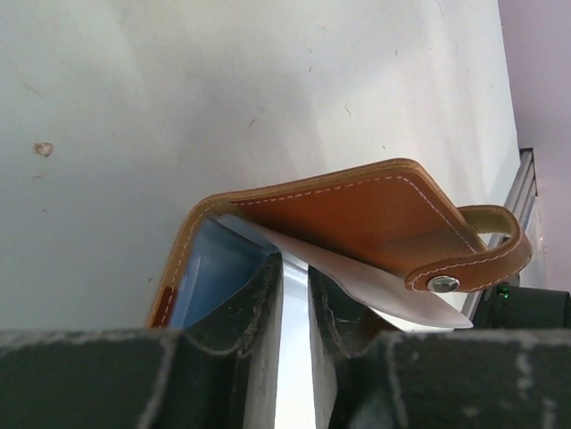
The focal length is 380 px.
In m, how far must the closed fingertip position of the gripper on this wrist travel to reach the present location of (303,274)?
0.021

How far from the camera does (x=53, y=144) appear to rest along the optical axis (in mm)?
99

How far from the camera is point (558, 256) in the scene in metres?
0.635

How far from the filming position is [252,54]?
0.151 m

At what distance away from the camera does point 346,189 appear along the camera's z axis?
0.098 metres

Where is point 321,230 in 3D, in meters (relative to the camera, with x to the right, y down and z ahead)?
(0.011, 0.005, 0.117)

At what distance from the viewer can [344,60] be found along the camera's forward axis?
7.84 inches

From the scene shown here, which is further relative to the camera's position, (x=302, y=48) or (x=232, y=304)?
(x=302, y=48)

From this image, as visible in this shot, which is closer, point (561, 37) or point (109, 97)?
point (109, 97)

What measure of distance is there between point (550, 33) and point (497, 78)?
0.142 m

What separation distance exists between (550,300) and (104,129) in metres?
0.399

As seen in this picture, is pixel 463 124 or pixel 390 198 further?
pixel 463 124

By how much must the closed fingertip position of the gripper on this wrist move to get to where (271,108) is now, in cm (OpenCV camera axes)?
(-0.9, -6.2, 0.9)

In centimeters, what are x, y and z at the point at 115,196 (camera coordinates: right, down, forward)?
(-4.8, -0.5, 11.0)

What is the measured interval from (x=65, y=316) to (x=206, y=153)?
65 millimetres

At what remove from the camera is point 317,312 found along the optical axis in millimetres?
90

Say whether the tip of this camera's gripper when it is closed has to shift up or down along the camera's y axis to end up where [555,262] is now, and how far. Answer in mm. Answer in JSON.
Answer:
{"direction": "down", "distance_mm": 65}

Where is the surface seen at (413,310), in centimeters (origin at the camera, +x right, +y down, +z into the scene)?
(4.3, 3.2, 12.8)

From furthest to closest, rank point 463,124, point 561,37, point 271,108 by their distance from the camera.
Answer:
point 561,37 → point 463,124 → point 271,108

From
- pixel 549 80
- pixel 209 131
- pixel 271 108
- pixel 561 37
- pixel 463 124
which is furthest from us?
pixel 549 80

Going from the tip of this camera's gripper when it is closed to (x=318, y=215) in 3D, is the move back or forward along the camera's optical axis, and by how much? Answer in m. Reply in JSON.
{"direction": "back", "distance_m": 0.038}

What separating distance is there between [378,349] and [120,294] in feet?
0.306

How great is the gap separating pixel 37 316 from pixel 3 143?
4.2 cm

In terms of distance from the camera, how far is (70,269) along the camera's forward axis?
0.333ft

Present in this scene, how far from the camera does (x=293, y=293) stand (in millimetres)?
164

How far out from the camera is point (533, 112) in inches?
21.46

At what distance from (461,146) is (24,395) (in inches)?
14.19
